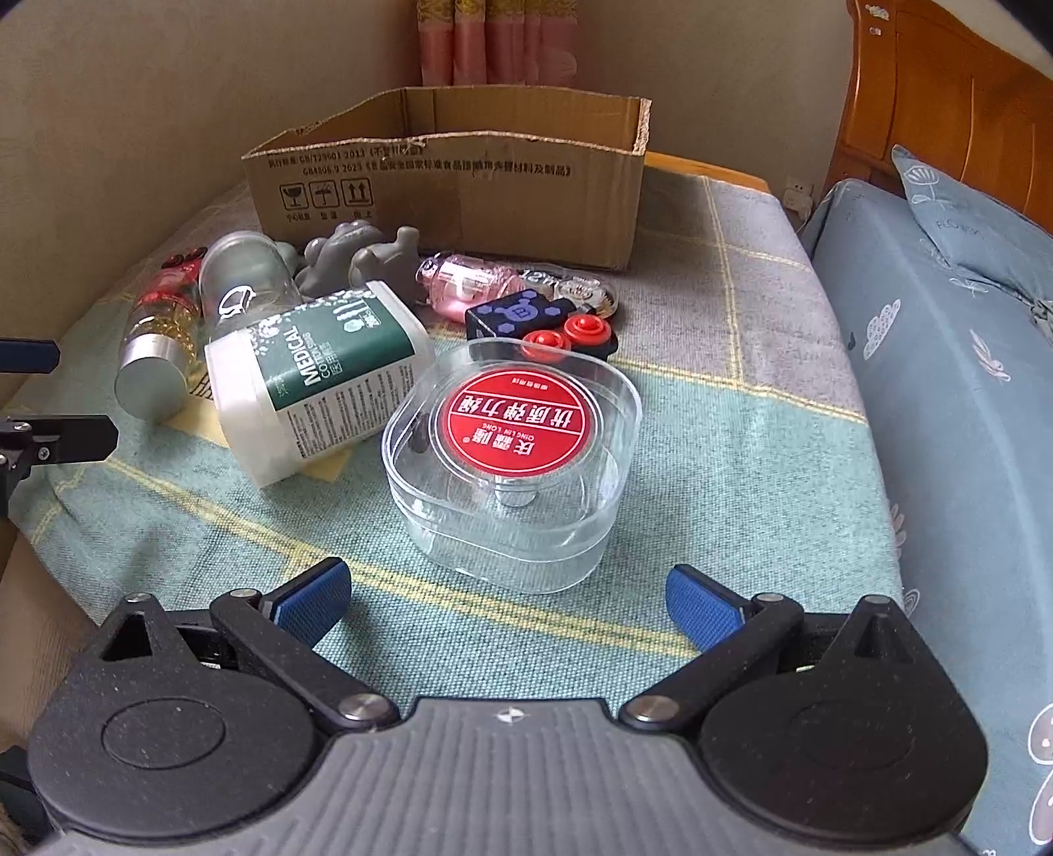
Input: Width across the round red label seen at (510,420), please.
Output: ~0.046 meters.
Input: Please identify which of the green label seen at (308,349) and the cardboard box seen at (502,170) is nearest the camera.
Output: The green label.
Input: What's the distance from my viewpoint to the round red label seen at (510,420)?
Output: ~0.146 meters.
